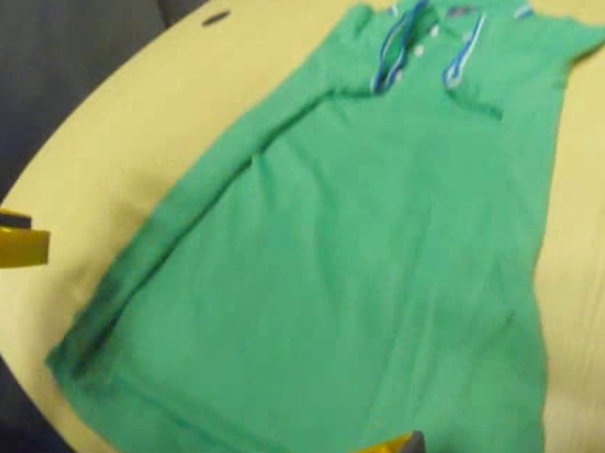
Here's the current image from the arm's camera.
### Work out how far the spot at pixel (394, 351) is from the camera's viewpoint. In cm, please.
22.8 centimetres.

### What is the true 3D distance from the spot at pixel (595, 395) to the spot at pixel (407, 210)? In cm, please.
17.2 centimetres.

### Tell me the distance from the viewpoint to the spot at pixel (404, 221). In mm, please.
281 millimetres.

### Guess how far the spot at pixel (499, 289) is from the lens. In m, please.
0.227 metres.

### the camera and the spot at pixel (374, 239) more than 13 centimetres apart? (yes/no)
Yes.

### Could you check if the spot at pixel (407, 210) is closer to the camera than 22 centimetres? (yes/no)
No.

